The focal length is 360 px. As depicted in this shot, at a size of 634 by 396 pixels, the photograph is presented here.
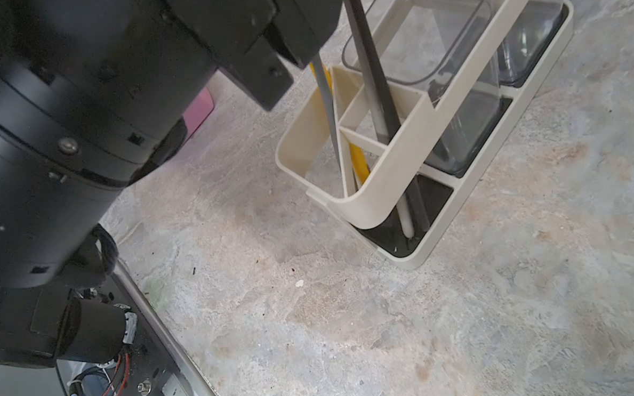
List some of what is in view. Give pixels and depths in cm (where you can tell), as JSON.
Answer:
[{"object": "stone-patterned table", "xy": [628, 252], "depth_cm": 20.8}, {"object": "toothbrush holder", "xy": [303, 140]}]

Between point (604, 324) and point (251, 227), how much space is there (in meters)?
0.33

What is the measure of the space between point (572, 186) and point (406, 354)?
6.50 inches

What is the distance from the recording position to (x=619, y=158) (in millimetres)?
236

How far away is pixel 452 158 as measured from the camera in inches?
10.77

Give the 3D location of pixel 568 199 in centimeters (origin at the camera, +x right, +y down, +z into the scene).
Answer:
(17.8, 0.1, 24.2)

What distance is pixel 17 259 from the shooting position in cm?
14.2

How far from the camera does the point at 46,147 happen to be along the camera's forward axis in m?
0.13

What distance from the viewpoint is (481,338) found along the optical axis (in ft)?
0.76

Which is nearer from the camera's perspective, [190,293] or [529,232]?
[529,232]

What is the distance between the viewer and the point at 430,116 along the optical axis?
0.693 ft

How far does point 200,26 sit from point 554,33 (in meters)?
0.28

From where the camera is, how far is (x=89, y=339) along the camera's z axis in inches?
15.45

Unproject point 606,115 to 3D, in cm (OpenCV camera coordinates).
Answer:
(20.9, -5.4, 25.3)

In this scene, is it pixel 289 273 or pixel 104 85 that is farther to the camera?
pixel 289 273

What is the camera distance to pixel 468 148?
0.909 feet

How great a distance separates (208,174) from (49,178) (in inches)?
14.30

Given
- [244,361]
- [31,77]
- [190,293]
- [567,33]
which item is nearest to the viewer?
[31,77]
